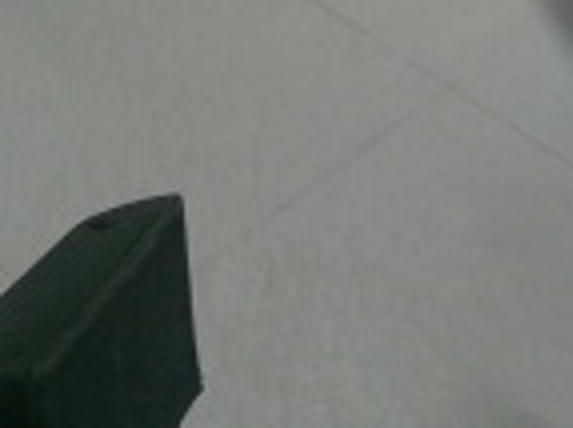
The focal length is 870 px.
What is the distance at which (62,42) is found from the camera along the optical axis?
0.206 m

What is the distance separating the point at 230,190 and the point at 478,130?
5.2 centimetres

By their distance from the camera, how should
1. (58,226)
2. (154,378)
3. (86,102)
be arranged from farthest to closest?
(86,102) > (58,226) > (154,378)

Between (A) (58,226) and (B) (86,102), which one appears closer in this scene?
(A) (58,226)

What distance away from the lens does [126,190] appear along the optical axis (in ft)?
0.576

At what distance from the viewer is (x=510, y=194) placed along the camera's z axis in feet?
0.545

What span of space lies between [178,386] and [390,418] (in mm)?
52

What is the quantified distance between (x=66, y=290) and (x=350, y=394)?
72mm

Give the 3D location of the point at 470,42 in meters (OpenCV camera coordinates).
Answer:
(0.043, -0.040, 0.196)

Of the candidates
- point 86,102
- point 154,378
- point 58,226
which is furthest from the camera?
point 86,102

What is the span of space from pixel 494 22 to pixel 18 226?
0.113 meters

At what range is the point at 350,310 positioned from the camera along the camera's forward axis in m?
0.153

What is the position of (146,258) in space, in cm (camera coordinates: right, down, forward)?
(-1.3, 0.4, 8.9)

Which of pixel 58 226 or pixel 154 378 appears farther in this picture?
pixel 58 226

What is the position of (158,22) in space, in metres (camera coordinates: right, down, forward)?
(-0.029, -0.045, 0.209)

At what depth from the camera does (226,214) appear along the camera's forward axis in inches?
6.67

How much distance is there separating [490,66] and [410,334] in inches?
2.84

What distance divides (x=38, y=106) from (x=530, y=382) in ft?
0.385

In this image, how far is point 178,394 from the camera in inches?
3.84

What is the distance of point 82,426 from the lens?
7.5 cm

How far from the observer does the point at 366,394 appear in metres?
0.142

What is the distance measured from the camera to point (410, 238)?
0.162 meters
